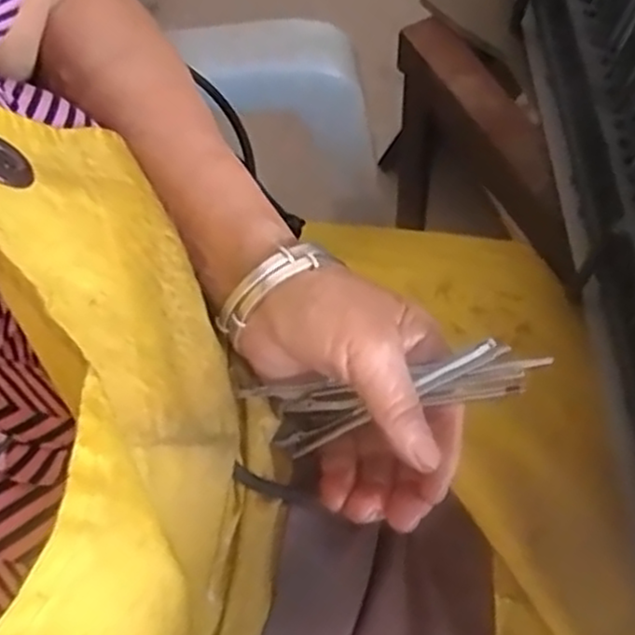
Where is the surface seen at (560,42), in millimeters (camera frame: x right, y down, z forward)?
(145, -164, 415)

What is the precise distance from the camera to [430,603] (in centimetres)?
34.4

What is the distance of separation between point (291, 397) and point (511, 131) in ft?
0.893

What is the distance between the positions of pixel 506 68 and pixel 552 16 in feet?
0.263

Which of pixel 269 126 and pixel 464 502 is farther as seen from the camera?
pixel 269 126

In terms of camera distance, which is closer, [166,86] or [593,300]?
[166,86]

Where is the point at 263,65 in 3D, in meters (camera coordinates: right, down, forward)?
(-0.033, -0.156, 0.438)

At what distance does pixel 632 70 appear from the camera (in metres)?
0.366

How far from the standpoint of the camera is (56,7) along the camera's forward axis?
326 mm

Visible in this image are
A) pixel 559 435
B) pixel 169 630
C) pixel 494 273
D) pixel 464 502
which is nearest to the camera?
pixel 169 630

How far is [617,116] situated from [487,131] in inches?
4.91

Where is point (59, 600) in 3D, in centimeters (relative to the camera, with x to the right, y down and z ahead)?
(-6.7, 7.3, 18.8)

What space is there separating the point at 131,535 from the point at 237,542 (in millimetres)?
93

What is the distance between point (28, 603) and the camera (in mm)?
182

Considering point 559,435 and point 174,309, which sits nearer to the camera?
point 174,309

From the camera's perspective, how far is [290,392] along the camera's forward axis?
31.7 cm

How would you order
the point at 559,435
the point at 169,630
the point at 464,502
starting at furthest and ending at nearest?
the point at 559,435 > the point at 464,502 > the point at 169,630

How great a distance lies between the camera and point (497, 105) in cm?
49.4

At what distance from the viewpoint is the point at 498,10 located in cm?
50.4

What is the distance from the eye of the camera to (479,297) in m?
0.438

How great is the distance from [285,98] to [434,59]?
5.06 inches

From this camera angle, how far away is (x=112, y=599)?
20.5 centimetres

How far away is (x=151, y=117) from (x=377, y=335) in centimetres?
14.5
